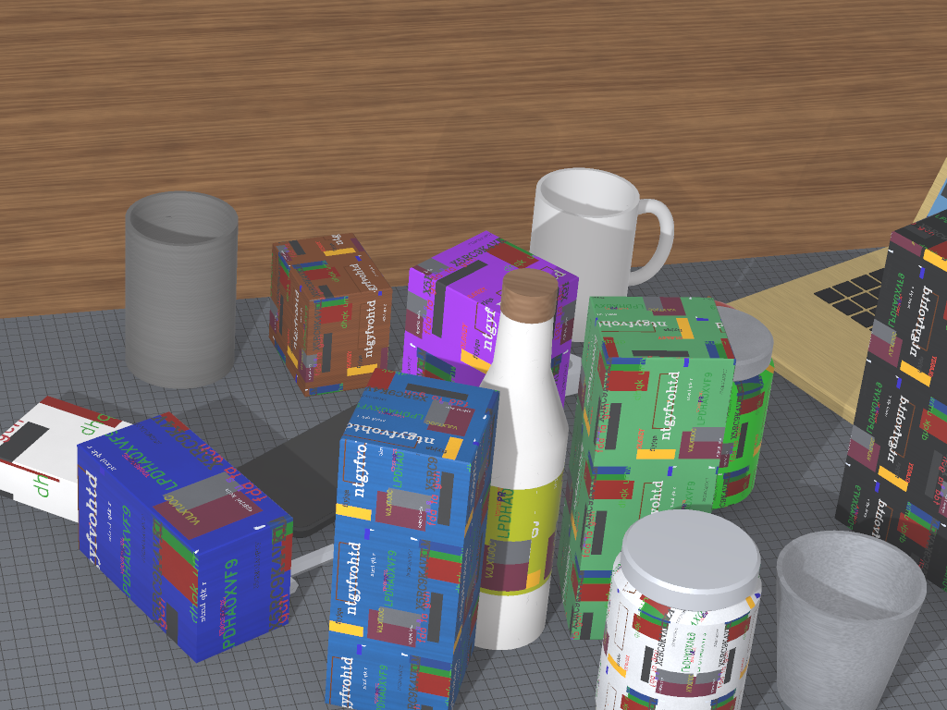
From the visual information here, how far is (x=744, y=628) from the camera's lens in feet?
4.13

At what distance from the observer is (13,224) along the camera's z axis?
3226 millimetres

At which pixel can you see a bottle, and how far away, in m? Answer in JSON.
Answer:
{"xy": [522, 466], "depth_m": 1.296}

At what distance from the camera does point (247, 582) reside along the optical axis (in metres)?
1.33

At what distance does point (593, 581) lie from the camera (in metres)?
1.35

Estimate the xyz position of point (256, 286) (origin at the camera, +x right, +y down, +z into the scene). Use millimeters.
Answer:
(-289, -92, 3138)

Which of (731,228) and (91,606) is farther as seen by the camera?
(731,228)

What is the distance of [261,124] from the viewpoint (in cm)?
353.4

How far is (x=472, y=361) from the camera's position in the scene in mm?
1356

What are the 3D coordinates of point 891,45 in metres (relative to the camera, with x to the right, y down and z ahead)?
(0.702, -0.520, 3.957)

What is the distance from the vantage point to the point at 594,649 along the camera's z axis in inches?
54.04

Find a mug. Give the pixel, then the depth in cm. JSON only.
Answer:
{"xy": [595, 233], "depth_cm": 161.1}

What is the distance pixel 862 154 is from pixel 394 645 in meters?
2.46

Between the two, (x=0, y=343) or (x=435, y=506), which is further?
(x=0, y=343)

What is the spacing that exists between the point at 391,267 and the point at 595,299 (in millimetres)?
1894

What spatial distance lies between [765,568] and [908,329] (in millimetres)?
174

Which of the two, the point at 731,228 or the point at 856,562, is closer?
the point at 856,562

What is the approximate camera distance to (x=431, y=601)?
4.132ft
